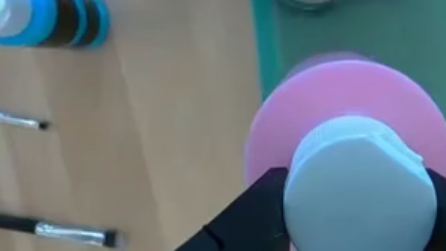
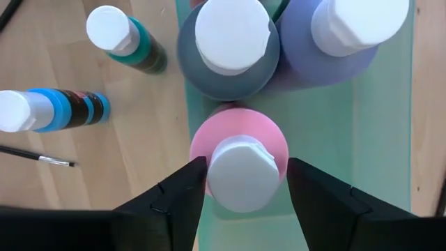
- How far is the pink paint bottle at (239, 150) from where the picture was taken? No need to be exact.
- Along the camera's viewing axis, the pink paint bottle at (239, 150) is 82 millimeters out.
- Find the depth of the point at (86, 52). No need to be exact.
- The point at (86, 52) is at a depth of 234 millimeters.
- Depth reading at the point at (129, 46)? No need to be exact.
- The scene depth at the point at (129, 46) is 149 millimeters.
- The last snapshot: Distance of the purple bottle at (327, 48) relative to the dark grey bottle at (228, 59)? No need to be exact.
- Measured point to point, the dark grey bottle at (228, 59) and the purple bottle at (327, 48) are 47 millimeters apart.
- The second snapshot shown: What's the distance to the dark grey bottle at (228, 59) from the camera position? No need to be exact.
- The distance from the camera to the dark grey bottle at (228, 59) is 78 millimeters.
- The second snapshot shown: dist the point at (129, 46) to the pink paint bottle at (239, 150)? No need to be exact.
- The Euclidean distance from the point at (129, 46) to the pink paint bottle at (239, 150) measures 114 millimeters.
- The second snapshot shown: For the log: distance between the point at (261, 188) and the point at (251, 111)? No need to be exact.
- The point at (261, 188) and the point at (251, 111) are 38 millimeters apart.
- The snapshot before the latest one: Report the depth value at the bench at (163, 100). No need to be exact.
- Along the camera's viewing axis, the bench at (163, 100) is 307 millimeters out.
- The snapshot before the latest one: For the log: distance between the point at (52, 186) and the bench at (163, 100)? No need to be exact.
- Measured in 3D, the distance from the point at (52, 186) to the bench at (163, 100) is 89 millimeters.
